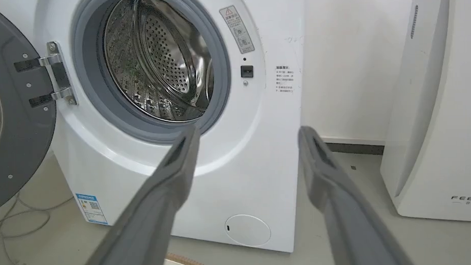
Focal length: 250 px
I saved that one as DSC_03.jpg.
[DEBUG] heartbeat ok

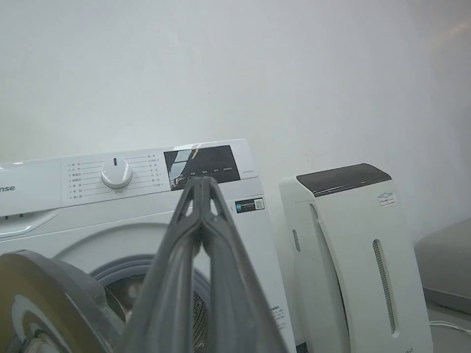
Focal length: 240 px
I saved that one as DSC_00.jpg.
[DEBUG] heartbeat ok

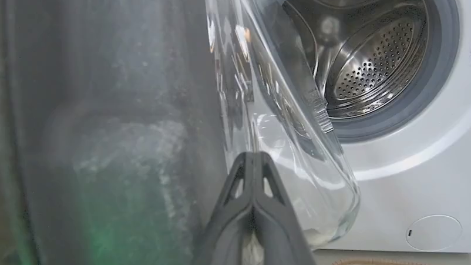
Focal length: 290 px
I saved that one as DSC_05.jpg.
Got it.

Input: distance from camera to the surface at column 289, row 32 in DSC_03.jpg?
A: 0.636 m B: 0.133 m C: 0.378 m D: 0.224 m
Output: C
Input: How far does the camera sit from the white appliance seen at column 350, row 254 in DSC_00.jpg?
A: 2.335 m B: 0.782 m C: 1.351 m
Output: B
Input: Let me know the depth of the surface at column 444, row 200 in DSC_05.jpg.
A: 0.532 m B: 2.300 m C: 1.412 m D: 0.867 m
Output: A
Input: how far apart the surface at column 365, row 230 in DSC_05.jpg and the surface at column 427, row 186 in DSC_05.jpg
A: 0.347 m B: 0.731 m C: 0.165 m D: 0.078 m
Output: C
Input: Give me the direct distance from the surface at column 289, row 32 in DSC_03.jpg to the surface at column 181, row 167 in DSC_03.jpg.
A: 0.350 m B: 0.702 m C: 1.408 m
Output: A
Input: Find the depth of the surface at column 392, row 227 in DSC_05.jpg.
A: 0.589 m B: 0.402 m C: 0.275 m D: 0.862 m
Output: A
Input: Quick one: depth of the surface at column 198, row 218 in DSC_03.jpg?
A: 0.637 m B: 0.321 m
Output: A
